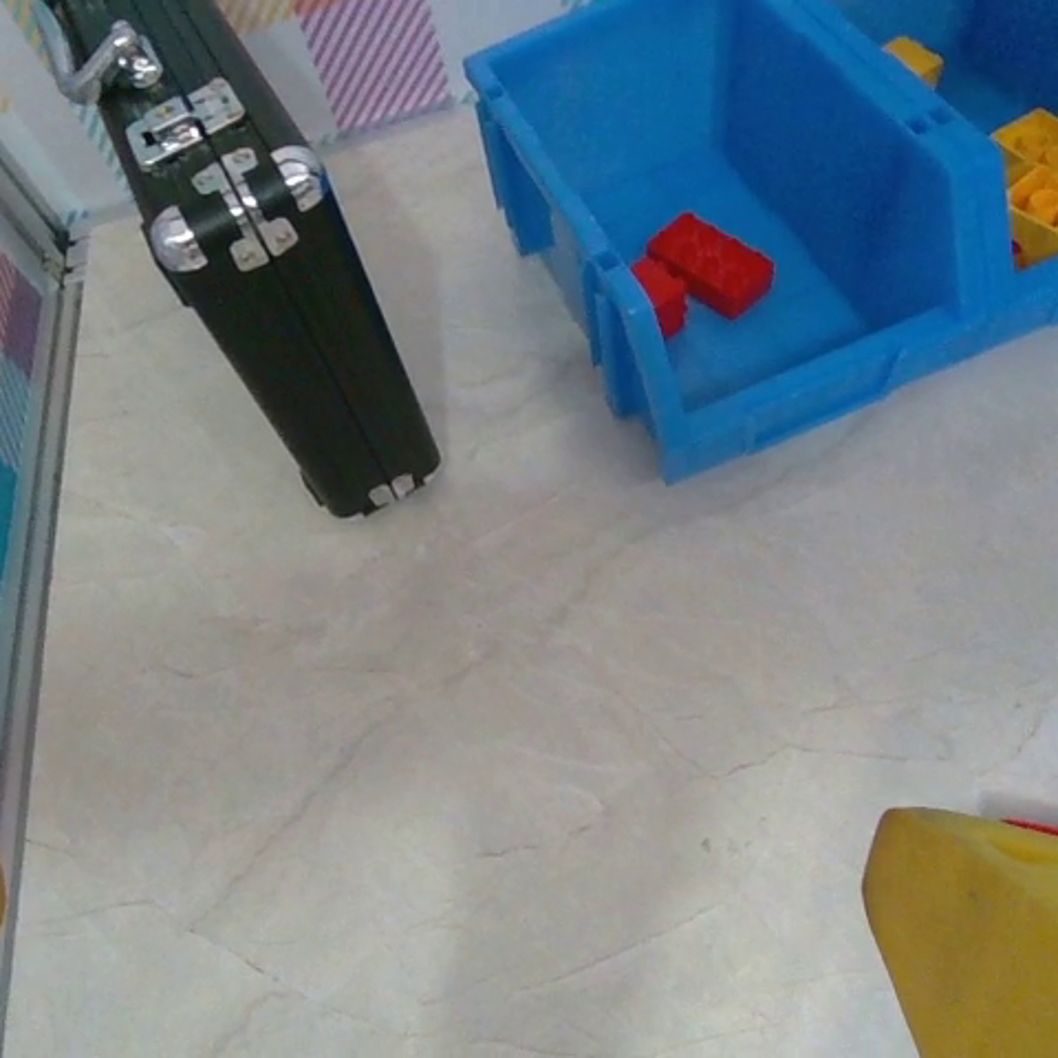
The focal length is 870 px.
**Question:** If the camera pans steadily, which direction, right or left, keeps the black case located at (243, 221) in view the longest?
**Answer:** Left

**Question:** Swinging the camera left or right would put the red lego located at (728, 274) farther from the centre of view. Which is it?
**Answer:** Left

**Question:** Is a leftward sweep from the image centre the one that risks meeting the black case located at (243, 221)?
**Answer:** Yes

